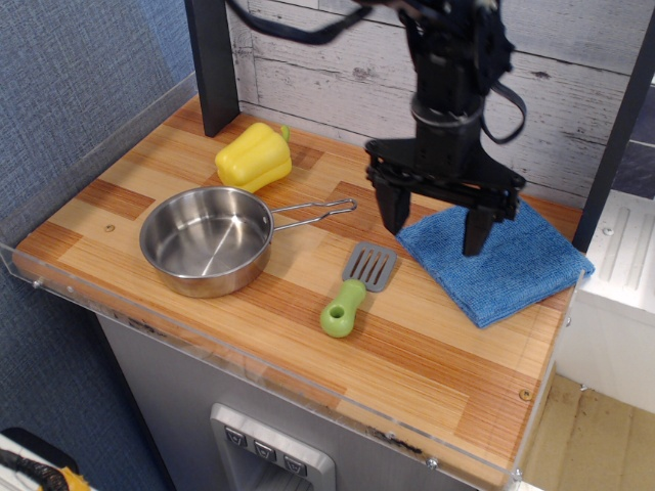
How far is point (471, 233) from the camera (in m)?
0.398
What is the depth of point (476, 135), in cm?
38.7
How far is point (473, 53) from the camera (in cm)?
30.7
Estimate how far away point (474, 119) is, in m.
0.345
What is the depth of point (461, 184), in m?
0.397
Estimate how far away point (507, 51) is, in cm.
33.3
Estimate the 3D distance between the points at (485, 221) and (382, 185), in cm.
7.0
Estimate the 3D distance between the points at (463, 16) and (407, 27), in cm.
4.4
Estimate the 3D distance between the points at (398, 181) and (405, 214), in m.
0.045
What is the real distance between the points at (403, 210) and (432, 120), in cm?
10.5
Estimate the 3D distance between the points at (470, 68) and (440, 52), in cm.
1.7
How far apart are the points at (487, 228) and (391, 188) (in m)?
0.066
